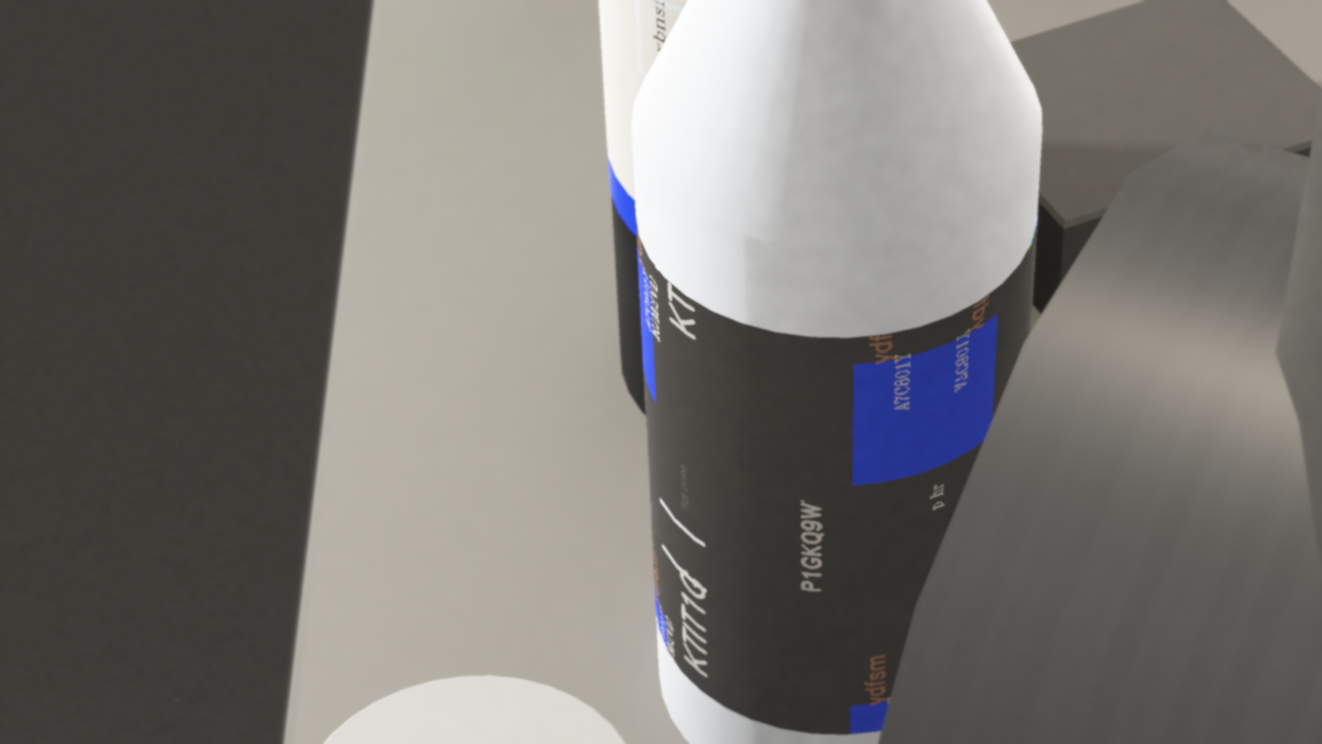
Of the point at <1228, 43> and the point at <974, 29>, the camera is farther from the point at <1228, 43>.
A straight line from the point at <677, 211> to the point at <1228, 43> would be 7.6 in long.
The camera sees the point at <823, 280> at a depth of 15.6 in.
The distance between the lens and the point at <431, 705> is 15.9 in.
